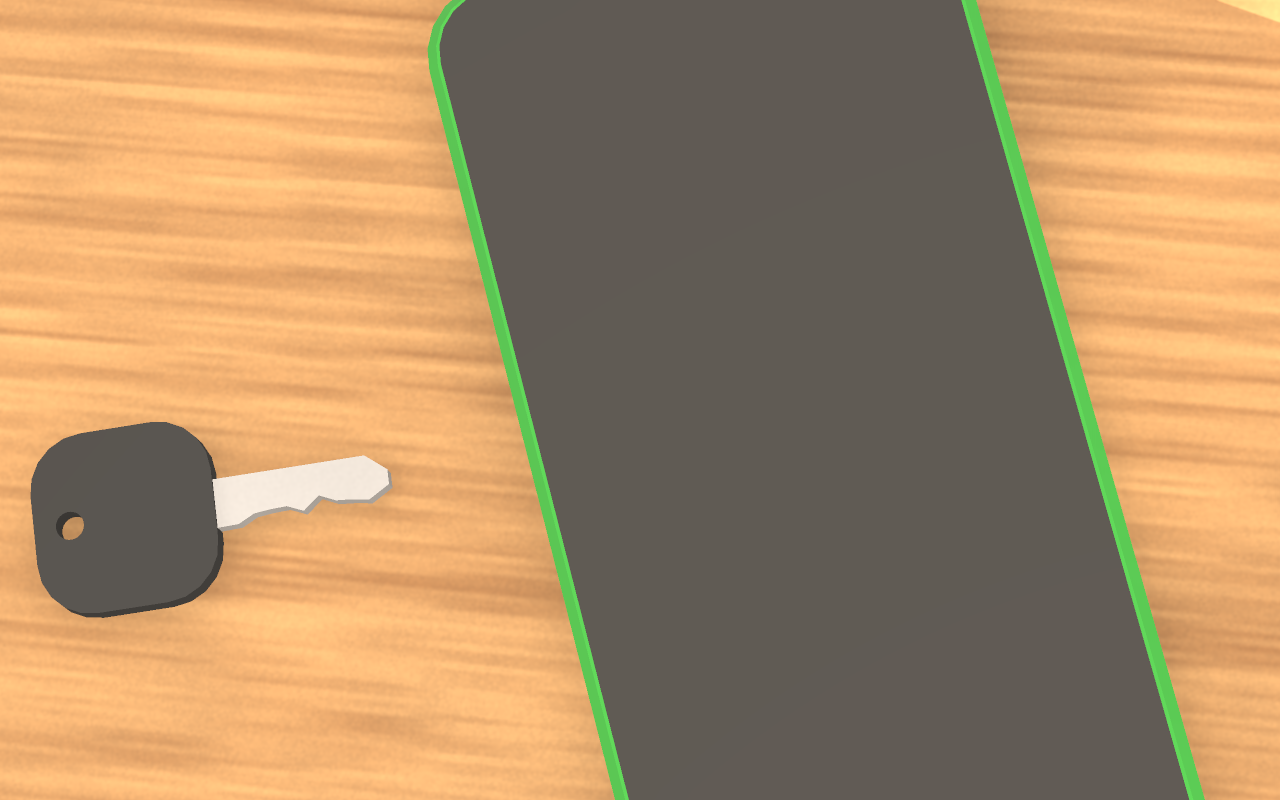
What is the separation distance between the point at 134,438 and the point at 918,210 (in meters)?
0.114

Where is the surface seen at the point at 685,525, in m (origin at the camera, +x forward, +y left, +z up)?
(0.679, -0.006, -0.017)

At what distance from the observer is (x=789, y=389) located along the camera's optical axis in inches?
26.81

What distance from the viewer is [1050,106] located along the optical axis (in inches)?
27.29

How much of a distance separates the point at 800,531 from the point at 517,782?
5.2cm

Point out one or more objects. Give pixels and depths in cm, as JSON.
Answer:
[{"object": "key", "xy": [161, 513], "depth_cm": 69.4}]

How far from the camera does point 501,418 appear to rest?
0.694 meters

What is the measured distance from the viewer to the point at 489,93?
27.42 inches

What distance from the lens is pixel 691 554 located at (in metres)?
0.678

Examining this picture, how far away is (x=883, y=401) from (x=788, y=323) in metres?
0.017

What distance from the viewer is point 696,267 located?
2.253ft

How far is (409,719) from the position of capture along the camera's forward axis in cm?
68.6

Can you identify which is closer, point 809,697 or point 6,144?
point 809,697

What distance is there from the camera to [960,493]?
67.4 centimetres

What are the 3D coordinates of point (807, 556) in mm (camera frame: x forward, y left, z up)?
(675, -23, -21)
